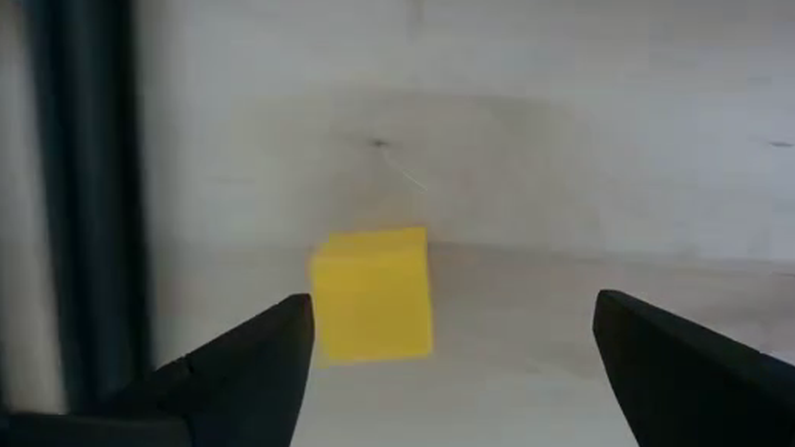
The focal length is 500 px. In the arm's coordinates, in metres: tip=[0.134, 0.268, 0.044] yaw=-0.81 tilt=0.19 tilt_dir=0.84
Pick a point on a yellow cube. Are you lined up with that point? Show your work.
Yellow cube: pixel (374, 311)
Spot straight below the gripper: (441, 260)
Offset right in the picture ≈ -0.020 m
Offset up in the picture ≈ -0.008 m
Picture right, in the arm's axes = (cos(yaw), sin(yaw)) = (cos(-0.81), sin(-0.81)) = (0.689, -0.724)
Picture up, in the arm's axes = (-sin(yaw), cos(yaw)) = (0.724, 0.689)
Move = offset right × picture right + offset up × picture up = -0.020 × (0.689, -0.724) + (-0.008) × (0.724, 0.689) = (-0.020, 0.009) m
Target = tip + move = (0.134, 0.268) + (-0.020, 0.009) = (0.114, 0.277) m
Distance to move = √((-0.020)² + 0.009²) = 0.022 m
Lined up (within 0.02 m)? 0.022 ≥ 0.02, so no
